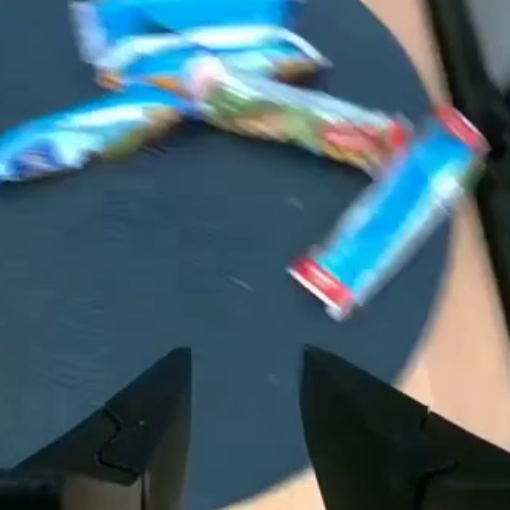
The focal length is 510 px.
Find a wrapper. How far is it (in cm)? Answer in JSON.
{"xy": [394, 215], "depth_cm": 27.5}
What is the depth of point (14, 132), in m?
0.31
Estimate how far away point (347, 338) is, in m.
0.28
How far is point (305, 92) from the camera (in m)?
0.30
